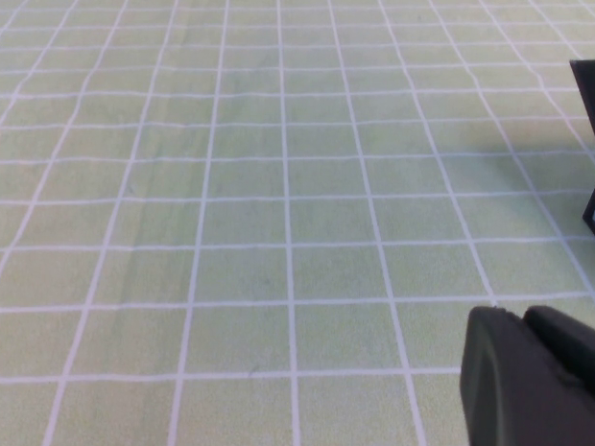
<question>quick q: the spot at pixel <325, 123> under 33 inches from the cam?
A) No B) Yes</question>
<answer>B)</answer>
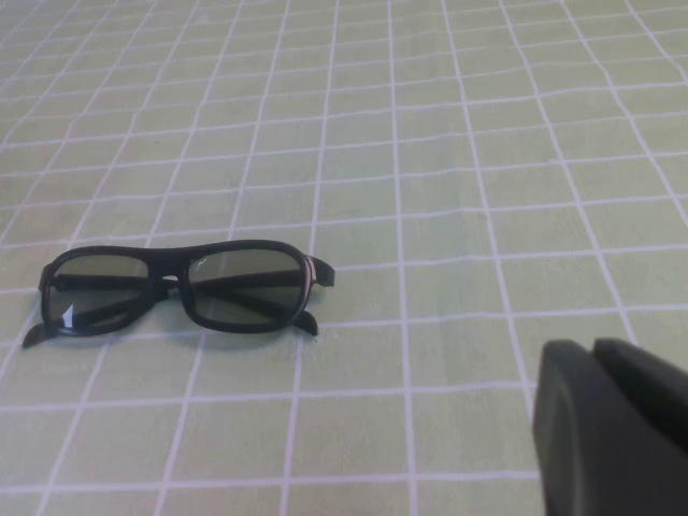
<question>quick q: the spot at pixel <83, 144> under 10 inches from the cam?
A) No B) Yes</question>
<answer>A)</answer>
